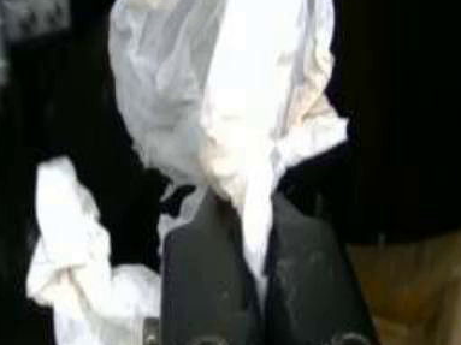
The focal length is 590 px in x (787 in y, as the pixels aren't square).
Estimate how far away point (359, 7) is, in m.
0.25
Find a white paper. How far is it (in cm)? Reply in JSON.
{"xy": [222, 31], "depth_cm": 12.6}
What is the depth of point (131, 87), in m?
0.14
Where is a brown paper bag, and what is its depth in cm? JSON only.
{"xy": [454, 299], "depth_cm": 23.8}
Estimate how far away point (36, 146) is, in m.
0.22
